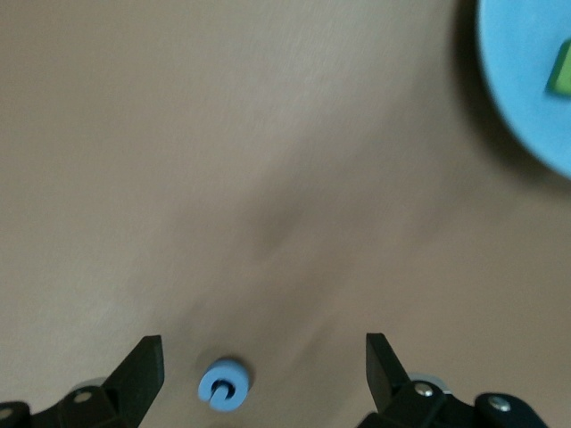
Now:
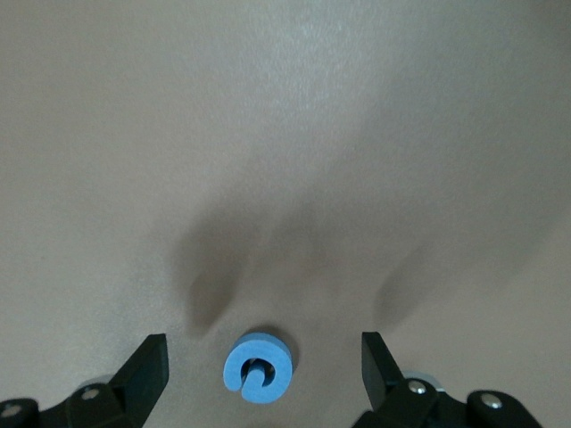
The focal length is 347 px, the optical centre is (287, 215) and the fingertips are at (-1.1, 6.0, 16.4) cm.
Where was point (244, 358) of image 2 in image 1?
[214, 378]
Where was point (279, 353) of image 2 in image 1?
[240, 377]
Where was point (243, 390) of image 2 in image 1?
[211, 400]
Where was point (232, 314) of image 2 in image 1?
[209, 345]
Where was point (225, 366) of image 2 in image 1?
[200, 383]
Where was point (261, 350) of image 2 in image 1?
[227, 374]
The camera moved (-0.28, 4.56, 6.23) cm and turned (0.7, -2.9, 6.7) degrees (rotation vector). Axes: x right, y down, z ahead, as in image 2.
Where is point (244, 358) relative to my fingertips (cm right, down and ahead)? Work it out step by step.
In image 1: (214, 378)
Lens distortion: small
Corrected for the turn = (214, 378) rotated by (-0.7, 2.9, -6.7) degrees = (251, 388)
Parallax in y = 388 - 358 = 30 px
Pixels from centre = 388 - 215 = 173 px
Depth = (focal length * move down - pixels from centre * move ahead) / parallax = (347 * 4.56 - 173 * 6.23) / 30 = (1582.32 - 1077.79) / 30 = 504.53 / 30 = 16.8 cm
Right of the camera = (x - centre x) * depth / focal length = (244 - 287) * 16.8 / 347 = -2.1 cm
Down from the camera = (y - centre y) * depth / focal length = (358 - 215) * 16.8 / 347 = 6.9 cm
Offset = (right, down, depth) - fingertips = (-2.1, 6.9, 16.8) - (-1.1, 6.0, 16.4) = (-1.0, 0.9, 0.4) cm
Between the fingers? yes
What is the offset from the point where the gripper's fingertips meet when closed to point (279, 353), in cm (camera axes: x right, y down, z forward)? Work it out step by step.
In image 1: (240, 377)
Lens distortion: small
Corrected for the turn = (240, 377) rotated by (-0.7, 2.9, -6.7) degrees = (277, 385)
Parallax in y = 385 - 353 = 32 px
Pixels from centre = 385 - 215 = 170 px
Depth = (focal length * move down - pixels from centre * move ahead) / parallax = (347 * 4.56 - 170 * 6.23) / 32 = (1582.32 - 1059.1) / 32 = 523.22 / 32 = 16.4 cm
Right of the camera = (x - centre x) * depth / focal length = (279 - 287) * 16.4 / 347 = -0.4 cm
Down from the camera = (y - centre y) * depth / focal length = (353 - 215) * 16.4 / 347 = 6.5 cm
Offset = (right, down, depth) - fingertips = (-0.4, 6.5, 16.4) - (-1.1, 6.0, 16.4) = (0.7, 0.5, 0.0) cm
Between the fingers? yes
